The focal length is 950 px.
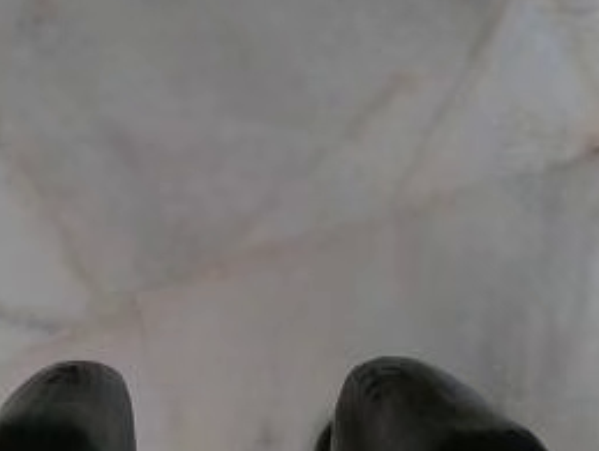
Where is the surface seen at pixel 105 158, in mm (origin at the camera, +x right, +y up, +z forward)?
(-144, 49, 688)

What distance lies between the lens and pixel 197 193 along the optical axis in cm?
68.7

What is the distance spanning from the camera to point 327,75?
0.703m

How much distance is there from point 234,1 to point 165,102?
0.296 feet

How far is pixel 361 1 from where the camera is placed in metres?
0.713

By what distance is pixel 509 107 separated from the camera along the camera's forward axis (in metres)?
0.706

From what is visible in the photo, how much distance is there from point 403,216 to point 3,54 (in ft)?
1.045

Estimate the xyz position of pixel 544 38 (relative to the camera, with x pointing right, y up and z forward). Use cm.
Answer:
(17.1, 13.1, 71.5)

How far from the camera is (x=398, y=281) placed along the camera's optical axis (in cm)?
68.3

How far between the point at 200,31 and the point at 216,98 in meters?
0.052

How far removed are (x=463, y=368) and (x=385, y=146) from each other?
167mm

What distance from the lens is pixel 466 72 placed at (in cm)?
70.8

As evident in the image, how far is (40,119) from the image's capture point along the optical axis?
690 mm

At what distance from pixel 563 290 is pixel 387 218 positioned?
0.432ft

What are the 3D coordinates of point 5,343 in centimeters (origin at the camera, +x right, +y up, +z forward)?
(-21.6, -8.6, 66.6)

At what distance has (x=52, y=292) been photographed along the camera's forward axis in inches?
26.47

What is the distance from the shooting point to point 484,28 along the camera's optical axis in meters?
0.714

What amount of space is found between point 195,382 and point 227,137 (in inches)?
7.07
